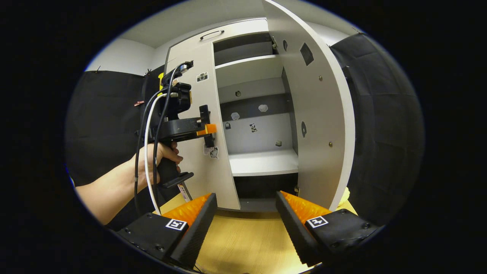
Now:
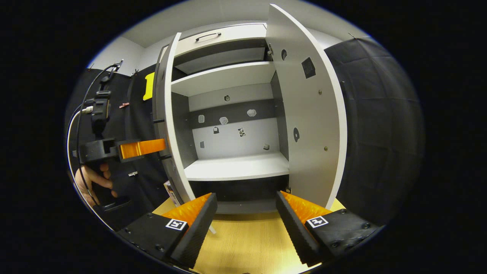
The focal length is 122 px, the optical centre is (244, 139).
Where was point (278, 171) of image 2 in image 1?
[287, 169]
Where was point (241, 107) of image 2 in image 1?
[253, 102]
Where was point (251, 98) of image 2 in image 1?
[262, 93]
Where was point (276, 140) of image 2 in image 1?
[289, 137]
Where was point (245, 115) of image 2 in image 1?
[256, 111]
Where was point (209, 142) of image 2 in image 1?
[220, 138]
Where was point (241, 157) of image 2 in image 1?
[253, 153]
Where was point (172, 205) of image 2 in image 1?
[181, 200]
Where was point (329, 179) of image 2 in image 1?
[333, 181]
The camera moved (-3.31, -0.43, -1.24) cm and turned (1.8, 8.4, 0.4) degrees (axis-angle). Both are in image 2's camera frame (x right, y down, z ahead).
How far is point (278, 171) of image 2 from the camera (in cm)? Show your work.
In image 1: (287, 169)
Lens distortion: too large to triangulate
Depth by eye ≈ 41.7 cm
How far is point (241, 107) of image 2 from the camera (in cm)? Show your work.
In image 1: (253, 102)
Lens distortion: too large to triangulate
Depth by eye ≈ 64.7 cm
